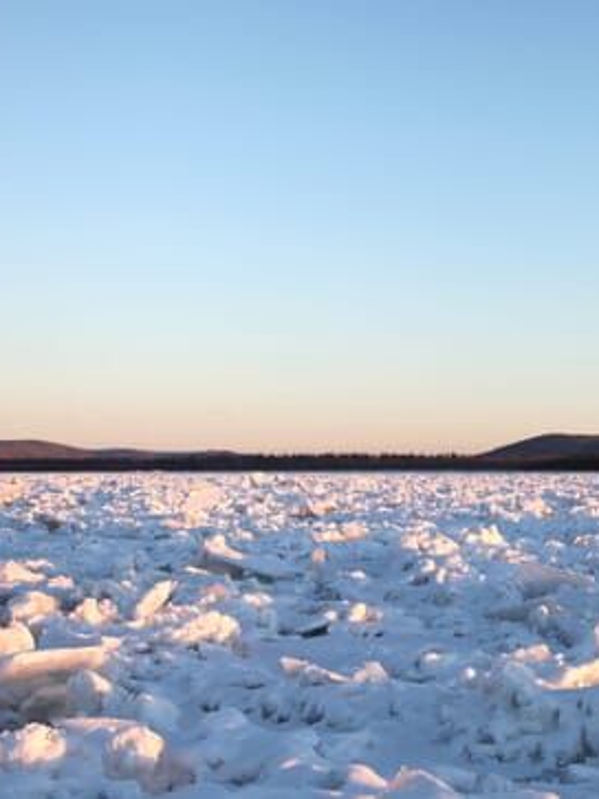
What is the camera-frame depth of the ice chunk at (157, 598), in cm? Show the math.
Opposite edges: (133, 618), (175, 582)
Physical span across the view ≈ 36.3 cm
Span in pixels = √((175 − 133)² + (618 − 582)²) = 55 px
Focal length ≈ 1070 px
Distance from the camera = focal length × physical span ÷ span in pixels = 1070 × 36.3 ÷ 55 = 706.2 cm
